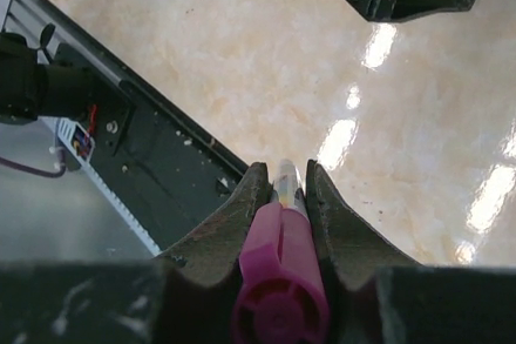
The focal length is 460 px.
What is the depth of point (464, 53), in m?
0.308
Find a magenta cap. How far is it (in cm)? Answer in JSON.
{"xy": [280, 315], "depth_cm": 6.7}
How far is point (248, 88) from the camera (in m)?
0.423
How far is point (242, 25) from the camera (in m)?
0.434
